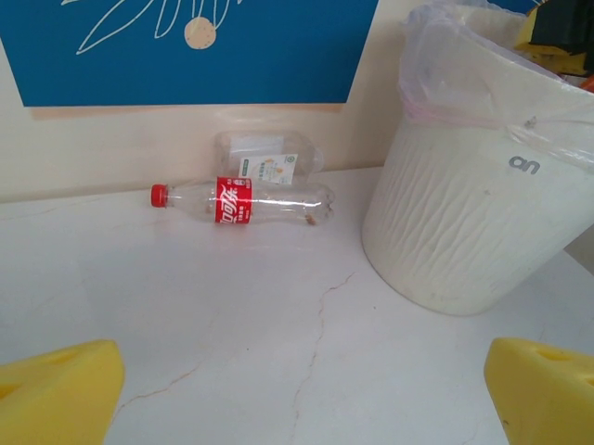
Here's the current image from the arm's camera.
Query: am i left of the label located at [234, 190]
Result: Nope.
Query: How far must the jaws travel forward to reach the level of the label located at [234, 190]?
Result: 0.370 meters.
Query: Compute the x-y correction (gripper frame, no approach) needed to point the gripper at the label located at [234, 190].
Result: 0.085 meters left, 0.094 meters down.
